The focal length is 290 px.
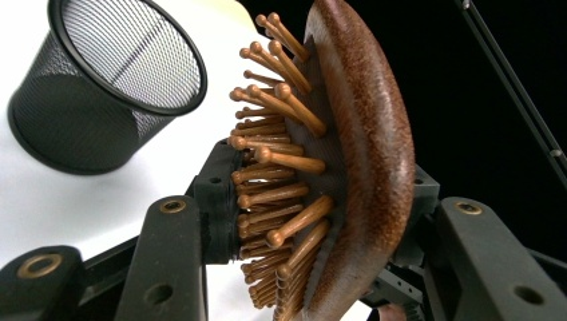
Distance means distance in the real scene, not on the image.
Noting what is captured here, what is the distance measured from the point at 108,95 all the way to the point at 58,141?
2.67 inches

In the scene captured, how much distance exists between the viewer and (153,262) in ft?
0.19

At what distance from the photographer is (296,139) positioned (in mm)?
91

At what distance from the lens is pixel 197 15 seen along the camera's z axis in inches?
15.91

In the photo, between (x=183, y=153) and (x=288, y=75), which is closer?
(x=288, y=75)

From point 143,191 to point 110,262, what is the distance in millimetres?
186

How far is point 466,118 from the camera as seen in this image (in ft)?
3.38

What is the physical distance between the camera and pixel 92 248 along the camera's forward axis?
19.4cm

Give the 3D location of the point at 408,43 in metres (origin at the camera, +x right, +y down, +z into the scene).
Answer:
(0.473, -0.443, 1.092)

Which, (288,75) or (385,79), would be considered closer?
(385,79)

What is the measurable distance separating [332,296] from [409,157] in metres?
0.04

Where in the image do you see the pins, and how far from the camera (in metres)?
[281, 194], 0.084 metres

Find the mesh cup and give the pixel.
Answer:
(100, 86)

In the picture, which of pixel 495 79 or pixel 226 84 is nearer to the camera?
pixel 226 84

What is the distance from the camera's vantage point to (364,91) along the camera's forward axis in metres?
0.06

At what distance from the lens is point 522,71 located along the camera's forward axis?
0.92 meters

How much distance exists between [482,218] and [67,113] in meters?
0.19

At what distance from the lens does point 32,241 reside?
0.17 metres

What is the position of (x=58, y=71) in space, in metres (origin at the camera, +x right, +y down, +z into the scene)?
(-0.113, -0.045, 0.144)
